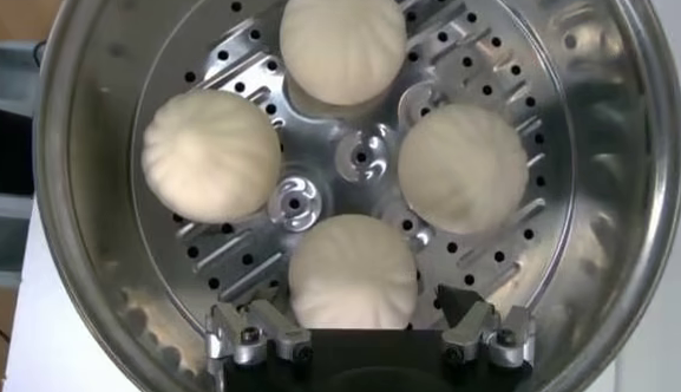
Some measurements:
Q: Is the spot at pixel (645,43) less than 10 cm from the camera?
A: no
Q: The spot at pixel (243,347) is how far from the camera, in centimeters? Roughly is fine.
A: I'd say 14 cm.
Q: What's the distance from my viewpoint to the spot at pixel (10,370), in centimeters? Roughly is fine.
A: 37 cm, roughly.
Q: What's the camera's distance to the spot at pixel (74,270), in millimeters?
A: Its depth is about 165 mm.
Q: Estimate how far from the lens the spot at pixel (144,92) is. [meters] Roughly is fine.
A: Looks like 0.24 m.
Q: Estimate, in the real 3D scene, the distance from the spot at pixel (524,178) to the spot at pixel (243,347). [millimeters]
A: Looks like 170 mm.
